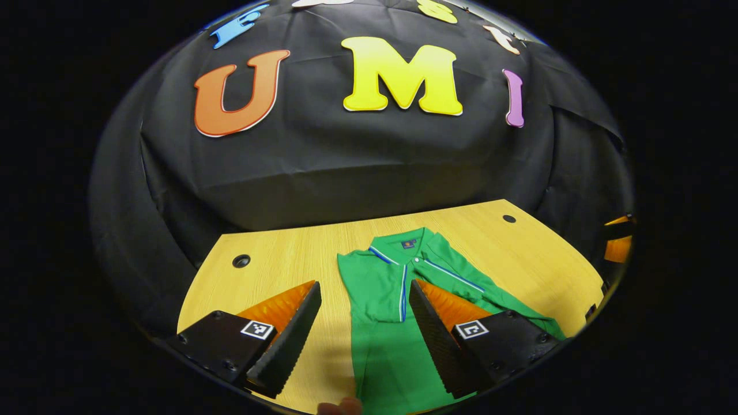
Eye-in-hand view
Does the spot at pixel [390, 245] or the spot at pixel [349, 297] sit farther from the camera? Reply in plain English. the spot at pixel [390, 245]
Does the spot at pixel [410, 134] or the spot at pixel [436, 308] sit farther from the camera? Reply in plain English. the spot at pixel [410, 134]
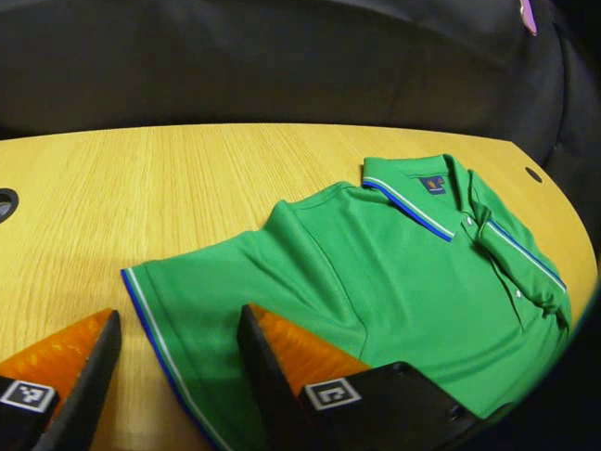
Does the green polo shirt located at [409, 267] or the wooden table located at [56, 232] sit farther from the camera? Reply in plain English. the green polo shirt
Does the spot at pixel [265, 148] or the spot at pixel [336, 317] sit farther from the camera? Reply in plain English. the spot at pixel [265, 148]
